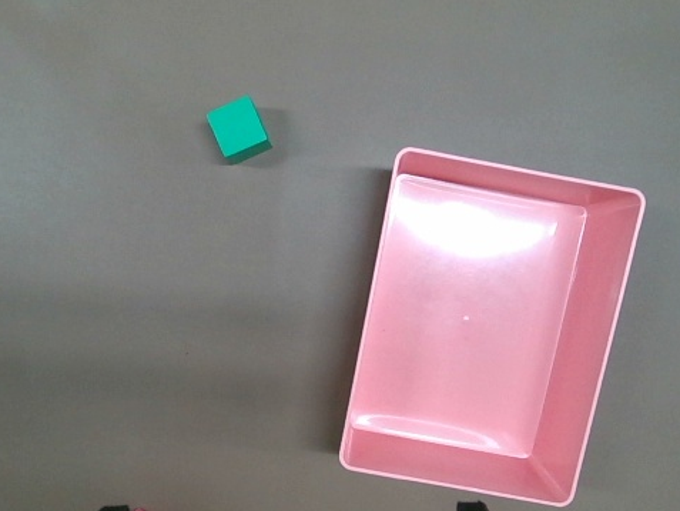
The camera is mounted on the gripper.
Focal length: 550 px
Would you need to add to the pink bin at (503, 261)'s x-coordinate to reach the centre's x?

no

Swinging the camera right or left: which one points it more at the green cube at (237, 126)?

left

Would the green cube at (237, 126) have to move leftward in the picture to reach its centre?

no

